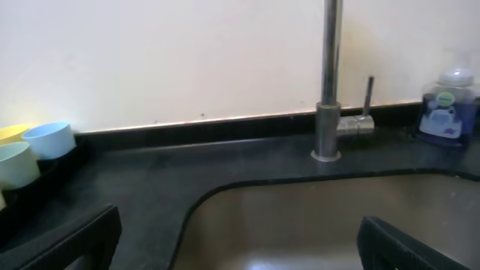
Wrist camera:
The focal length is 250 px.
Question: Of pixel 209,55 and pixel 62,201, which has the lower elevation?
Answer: pixel 62,201

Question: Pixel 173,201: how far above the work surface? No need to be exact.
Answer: ~0.00 m

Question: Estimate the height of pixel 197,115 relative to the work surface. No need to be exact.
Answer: ~0.06 m

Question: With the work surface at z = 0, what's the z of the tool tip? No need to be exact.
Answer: ~0.17 m

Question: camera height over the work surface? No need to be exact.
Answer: ~0.24 m

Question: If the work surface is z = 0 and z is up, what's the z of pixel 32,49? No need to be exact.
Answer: ~0.22 m

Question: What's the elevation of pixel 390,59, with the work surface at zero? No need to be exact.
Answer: ~0.13 m

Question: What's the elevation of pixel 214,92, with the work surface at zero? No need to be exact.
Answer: ~0.10 m

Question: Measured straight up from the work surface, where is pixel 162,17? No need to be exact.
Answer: ~0.25 m

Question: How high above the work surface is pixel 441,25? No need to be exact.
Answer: ~0.18 m

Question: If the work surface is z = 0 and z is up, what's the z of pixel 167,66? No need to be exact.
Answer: ~0.16 m

